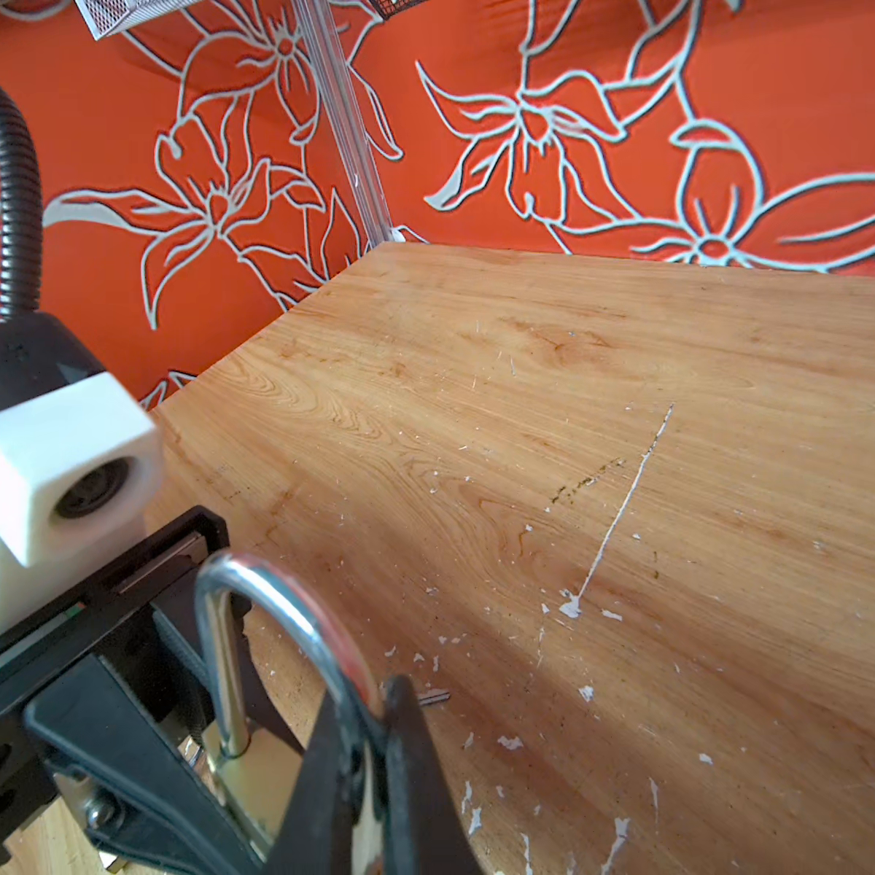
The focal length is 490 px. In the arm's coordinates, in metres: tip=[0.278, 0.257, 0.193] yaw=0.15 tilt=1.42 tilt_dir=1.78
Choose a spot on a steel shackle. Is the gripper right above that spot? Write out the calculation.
Steel shackle: at (285, 599)
Going straight down, the gripper lands at: (363, 702)
Gap right in the picture ~ -0.002 m
Gap up in the picture ~ 0.000 m
Picture right, in the arm's axes = (cos(yaw), sin(yaw)) = (cos(0.15), sin(0.15)) = (0.989, 0.149)
Picture up, in the arm's axes = (-sin(yaw), cos(yaw)) = (-0.149, 0.989)
Move = gap right * picture right + gap up * picture up = -0.002 * (0.989, 0.149) + 0.000 * (-0.149, 0.989) = (-0.002, 0.000) m
Target = tip + move = (0.278, 0.257) + (-0.002, 0.000) = (0.276, 0.257) m
Distance to move = sqrt((-0.002)**2 + 0.000**2) = 0.002 m
Lined up (within 0.02 m)? 0.002 < 0.02, so yes
